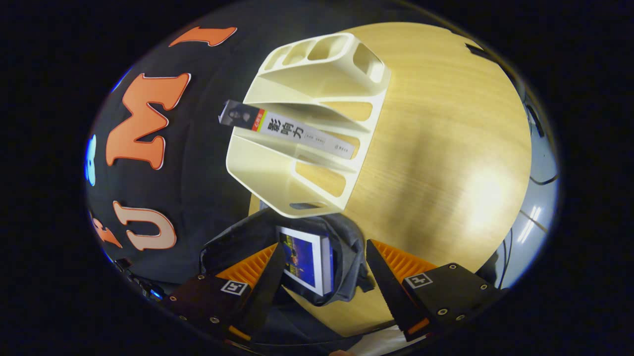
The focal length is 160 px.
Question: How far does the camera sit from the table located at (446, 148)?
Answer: Approx. 6.5 inches

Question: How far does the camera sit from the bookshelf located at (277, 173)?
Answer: Approx. 15.8 inches

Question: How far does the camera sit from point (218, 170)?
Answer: Approx. 20.3 inches

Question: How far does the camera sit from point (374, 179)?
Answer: Approx. 9.6 inches

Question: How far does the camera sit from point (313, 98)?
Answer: Approx. 14.1 inches

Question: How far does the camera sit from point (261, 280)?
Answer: Approx. 3.2 inches

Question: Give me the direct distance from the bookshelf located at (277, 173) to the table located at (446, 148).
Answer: Approx. 14.6 inches

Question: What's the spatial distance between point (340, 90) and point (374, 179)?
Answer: Approx. 8.4 inches

